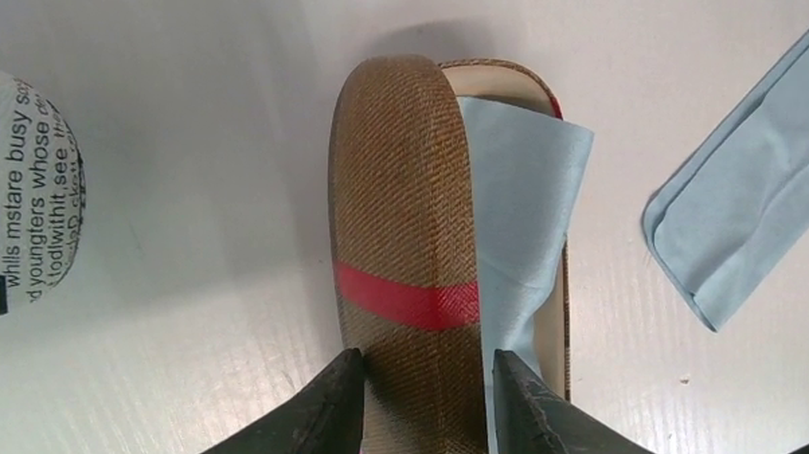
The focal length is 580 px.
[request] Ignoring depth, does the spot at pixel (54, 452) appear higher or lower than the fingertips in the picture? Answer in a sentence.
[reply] In the picture, the spot at pixel (54, 452) appears lower than the fingertips.
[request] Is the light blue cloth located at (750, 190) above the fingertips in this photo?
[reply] Yes.
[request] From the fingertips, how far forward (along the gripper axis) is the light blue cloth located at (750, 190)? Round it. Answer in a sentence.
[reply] That'd be 4 inches.
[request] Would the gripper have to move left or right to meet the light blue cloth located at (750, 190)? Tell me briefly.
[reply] Right, that's it.
